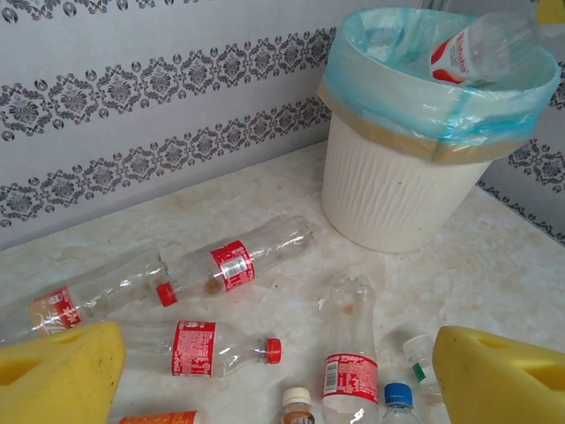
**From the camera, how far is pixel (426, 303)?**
Around 516mm.

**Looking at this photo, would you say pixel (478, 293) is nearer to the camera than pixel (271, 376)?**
Nope.

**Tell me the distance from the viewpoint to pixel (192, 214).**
Around 608mm.

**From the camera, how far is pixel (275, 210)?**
Around 628mm.

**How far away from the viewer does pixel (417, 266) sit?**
Around 563mm.

